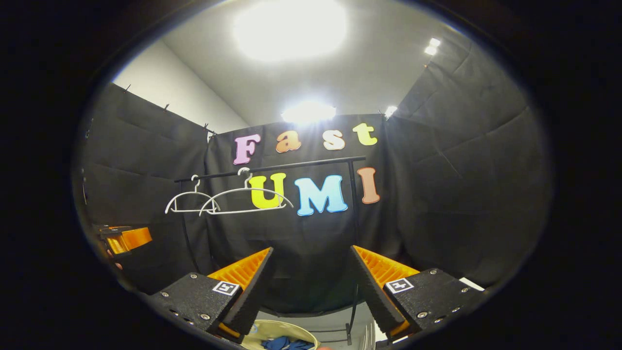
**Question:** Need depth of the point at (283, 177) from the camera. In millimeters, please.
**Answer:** In camera coordinates, the point at (283, 177) has a depth of 1177 millimetres.

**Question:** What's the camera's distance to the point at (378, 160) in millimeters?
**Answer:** In this image, the depth of the point at (378, 160) is roughly 1157 millimetres.

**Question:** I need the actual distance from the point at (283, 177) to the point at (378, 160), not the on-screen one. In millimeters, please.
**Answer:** The Euclidean distance from the point at (283, 177) to the point at (378, 160) measures 767 millimetres.

